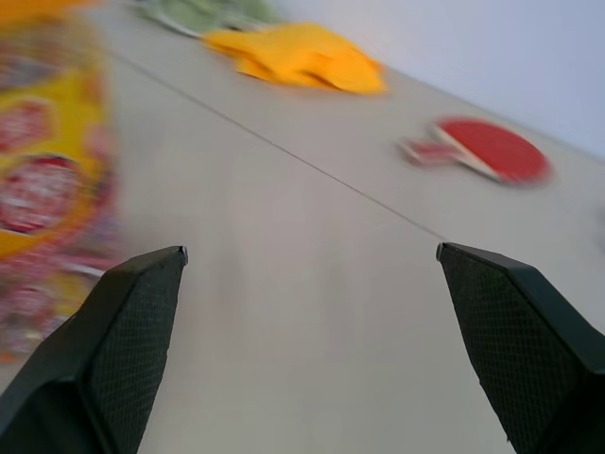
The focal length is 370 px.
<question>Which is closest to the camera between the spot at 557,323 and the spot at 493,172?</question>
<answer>The spot at 557,323.</answer>
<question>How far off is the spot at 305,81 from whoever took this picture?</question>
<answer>Roughly 0.514 m.</answer>
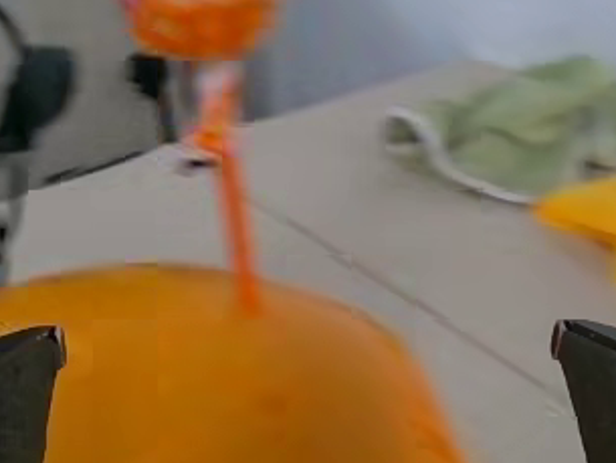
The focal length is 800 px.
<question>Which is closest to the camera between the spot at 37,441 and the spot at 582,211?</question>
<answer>The spot at 37,441.</answer>
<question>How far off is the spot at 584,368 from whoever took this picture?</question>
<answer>Roughly 0.099 m.</answer>
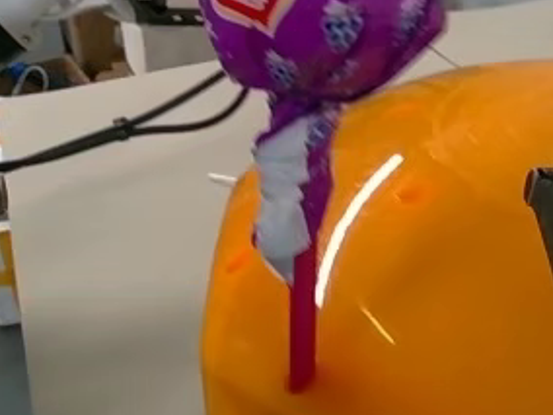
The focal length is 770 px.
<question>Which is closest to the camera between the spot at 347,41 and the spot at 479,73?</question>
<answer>The spot at 347,41.</answer>
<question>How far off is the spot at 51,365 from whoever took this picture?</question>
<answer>Roughly 0.405 m.</answer>
